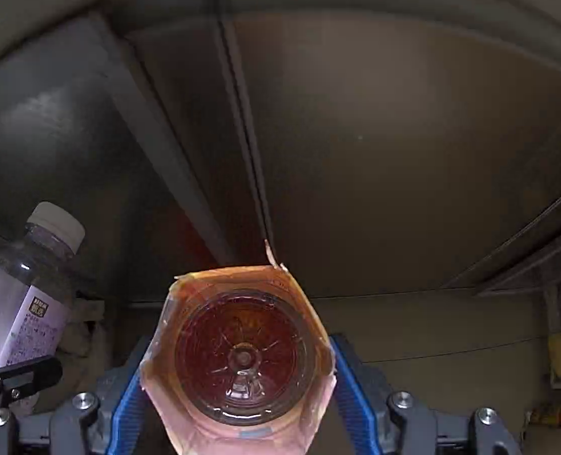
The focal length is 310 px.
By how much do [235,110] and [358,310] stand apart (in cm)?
60.6

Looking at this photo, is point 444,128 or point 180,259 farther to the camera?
point 180,259

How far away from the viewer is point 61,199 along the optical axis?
21.6 centimetres

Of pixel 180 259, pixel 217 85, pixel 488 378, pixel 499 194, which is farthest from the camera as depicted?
pixel 488 378

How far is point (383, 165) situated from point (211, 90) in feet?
0.43

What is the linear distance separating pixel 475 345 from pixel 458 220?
1.755 ft

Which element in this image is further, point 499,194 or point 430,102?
point 499,194

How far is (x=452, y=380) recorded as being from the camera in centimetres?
59.1

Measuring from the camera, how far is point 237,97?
0.15 m

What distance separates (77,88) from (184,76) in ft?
0.19

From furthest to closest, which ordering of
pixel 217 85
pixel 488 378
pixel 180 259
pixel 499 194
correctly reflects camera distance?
pixel 488 378 > pixel 180 259 > pixel 499 194 > pixel 217 85

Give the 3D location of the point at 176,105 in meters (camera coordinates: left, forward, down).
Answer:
(0.055, 0.153, -0.069)

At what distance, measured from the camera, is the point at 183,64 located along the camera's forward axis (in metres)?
0.13

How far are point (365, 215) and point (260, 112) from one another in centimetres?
16.1

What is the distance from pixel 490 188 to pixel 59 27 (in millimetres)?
329

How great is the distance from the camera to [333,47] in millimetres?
127

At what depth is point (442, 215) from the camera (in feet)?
0.95

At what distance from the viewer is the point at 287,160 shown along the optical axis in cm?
20.9

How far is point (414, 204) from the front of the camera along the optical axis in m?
0.27

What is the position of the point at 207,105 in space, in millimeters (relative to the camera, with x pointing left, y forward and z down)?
(38, 157, -68)

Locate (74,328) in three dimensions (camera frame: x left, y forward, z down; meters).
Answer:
(0.424, 0.507, 0.203)

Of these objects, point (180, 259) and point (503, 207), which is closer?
point (503, 207)

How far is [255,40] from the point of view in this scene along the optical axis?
0.12m
